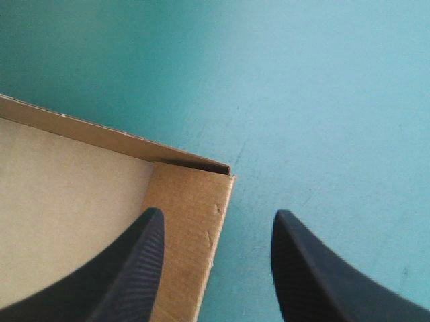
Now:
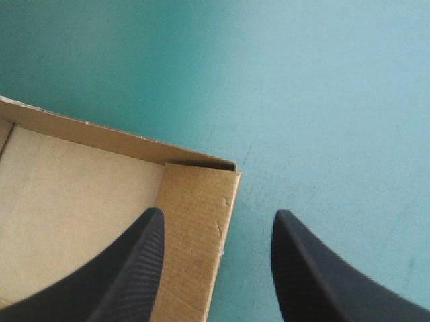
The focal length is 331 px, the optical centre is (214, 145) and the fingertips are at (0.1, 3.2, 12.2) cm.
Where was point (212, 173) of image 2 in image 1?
[204, 176]
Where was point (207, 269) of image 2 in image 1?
[195, 282]
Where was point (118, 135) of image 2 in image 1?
[101, 130]
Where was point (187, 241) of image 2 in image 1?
[174, 249]
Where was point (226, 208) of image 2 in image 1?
[217, 216]
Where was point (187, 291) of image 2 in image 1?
[174, 304]
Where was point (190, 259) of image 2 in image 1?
[177, 269]
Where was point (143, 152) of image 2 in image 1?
[129, 148]
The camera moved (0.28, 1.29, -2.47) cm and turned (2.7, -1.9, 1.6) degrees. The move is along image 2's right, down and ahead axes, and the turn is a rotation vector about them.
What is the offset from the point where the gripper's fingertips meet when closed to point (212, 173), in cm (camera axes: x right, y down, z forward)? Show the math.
In image 1: (204, 176)
Lens distortion: small
Without the rotation = (204, 176) rotated by (-2.7, 1.9, -1.6) degrees = (216, 192)
Parallax in y = 192 - 173 = 19 px
Pixels from centre = 192 - 145 = 47 px
Depth = (focal length * move down - pixels from centre * move ahead) / parallax = (331 * 1.29 - 47 * (-2.47)) / 19 = (426.99 - (-116.09)) / 19 = 543.08 / 19 = 28.6 cm
Right of the camera = (x - centre x) * depth / focal length = (212 - 214) * 28.6 / 331 = -0.2 cm
Down from the camera = (y - centre y) * depth / focal length = (173 - 145) * 28.6 / 331 = 2.4 cm
From the fingertips = (right, down, depth) - fingertips = (-0.2, 2.4, 28.6) - (0.1, 3.2, 12.2) = (-0.3, -0.8, 16.4) cm
Would closing now pinch that exact spot? no
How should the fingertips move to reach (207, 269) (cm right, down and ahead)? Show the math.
In image 1: (195, 282)
Lens distortion: small
Without the rotation = (195, 282) rotated by (-2.7, 1.9, -1.6) degrees = (210, 301)
Parallax in y = 301 - 269 = 32 px
Pixels from centre = 301 - 145 = 156 px
Depth = (focal length * move down - pixels from centre * move ahead) / parallax = (331 * 1.29 - 156 * (-2.47)) / 32 = (426.99 - (-385.32)) / 32 = 812.31 / 32 = 25.4 cm
Right of the camera = (x - centre x) * depth / focal length = (207 - 214) * 25.4 / 331 = -0.5 cm
Down from the camera = (y - centre y) * depth / focal length = (269 - 145) * 25.4 / 331 = 9.5 cm
From the fingertips = (right, down, depth) - fingertips = (-0.5, 9.5, 25.4) - (0.1, 3.2, 12.2) = (-0.6, 6.3, 13.2) cm
Would closing now pinch that exact spot? no
